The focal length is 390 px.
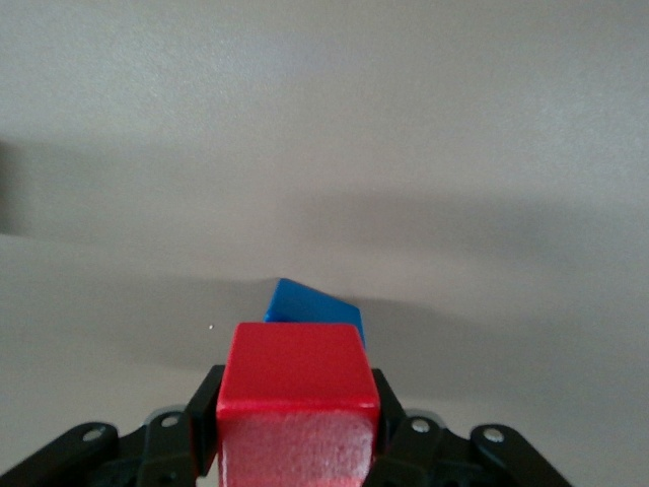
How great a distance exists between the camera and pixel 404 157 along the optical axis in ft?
0.690

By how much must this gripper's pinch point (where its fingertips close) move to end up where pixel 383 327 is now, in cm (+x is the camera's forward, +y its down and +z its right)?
(7.1, -1.1, 4.5)

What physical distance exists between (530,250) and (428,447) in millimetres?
154

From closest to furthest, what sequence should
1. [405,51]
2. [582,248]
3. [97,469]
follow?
[97,469] → [405,51] → [582,248]

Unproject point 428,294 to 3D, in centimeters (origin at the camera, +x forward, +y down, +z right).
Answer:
(22.9, 2.9, 5.9)

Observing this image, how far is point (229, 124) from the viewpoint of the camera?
8.21 inches

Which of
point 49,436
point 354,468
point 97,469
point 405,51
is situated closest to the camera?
point 97,469

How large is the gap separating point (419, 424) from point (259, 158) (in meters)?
0.154

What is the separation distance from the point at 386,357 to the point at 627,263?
148mm

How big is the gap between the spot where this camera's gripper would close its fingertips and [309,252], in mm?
83

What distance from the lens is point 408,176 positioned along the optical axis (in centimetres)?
21.3

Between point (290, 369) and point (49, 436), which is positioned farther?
point (49, 436)

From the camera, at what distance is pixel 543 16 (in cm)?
19.2

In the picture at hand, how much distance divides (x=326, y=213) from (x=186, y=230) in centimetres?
8.0

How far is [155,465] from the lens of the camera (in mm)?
92

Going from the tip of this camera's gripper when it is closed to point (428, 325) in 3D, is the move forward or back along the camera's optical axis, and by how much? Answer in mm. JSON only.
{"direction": "forward", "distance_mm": 70}

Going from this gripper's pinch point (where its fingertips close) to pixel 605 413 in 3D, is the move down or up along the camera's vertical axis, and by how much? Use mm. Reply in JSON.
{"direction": "down", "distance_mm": 46}

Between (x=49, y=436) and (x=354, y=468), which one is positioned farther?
(x=49, y=436)

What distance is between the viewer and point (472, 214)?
217 millimetres

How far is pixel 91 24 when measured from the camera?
19.8 cm

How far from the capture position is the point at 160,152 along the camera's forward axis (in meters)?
0.213

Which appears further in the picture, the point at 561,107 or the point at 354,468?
the point at 561,107

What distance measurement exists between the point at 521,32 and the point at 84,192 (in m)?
0.247

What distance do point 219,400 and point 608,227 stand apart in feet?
0.724

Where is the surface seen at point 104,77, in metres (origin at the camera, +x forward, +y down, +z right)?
(0.204, -0.088, -0.117)

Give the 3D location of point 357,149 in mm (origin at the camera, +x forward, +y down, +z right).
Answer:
(210, -51, 16)

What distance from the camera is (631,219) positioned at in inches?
8.47
